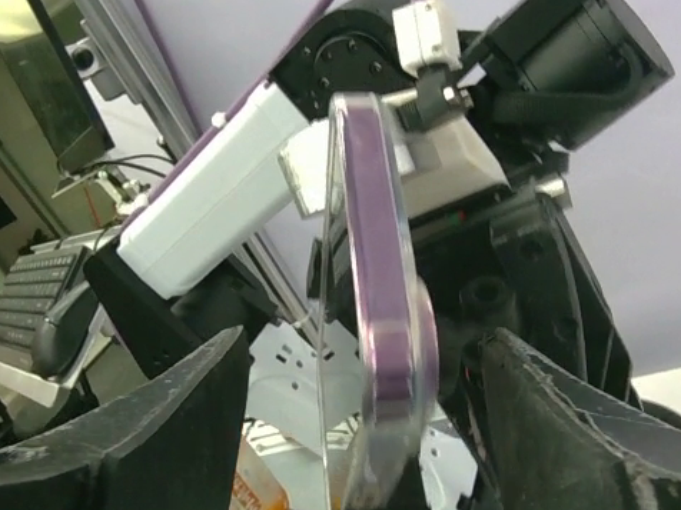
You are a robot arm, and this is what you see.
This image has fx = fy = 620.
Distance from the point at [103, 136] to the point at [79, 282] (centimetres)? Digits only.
17.7
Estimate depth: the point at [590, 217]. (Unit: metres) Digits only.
0.654
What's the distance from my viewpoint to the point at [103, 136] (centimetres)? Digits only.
57.6
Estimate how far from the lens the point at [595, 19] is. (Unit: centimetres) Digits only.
23.9
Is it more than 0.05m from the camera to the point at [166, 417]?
Yes
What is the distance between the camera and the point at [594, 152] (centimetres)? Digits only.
61.8
